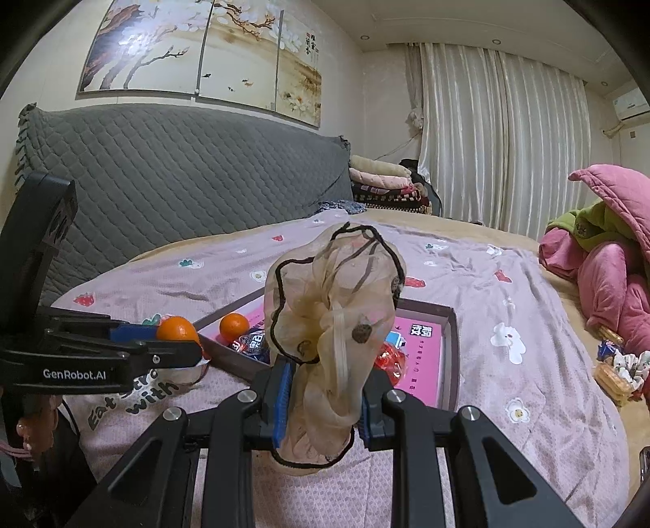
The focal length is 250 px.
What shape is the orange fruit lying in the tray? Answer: Round, like a ball
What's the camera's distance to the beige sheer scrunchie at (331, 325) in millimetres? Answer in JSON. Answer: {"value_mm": 85}
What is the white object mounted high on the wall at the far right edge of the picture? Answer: It is an air conditioner.
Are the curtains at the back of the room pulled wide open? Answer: No, they are closed
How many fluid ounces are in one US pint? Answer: There are 16 US fluid ounces in one US pint.
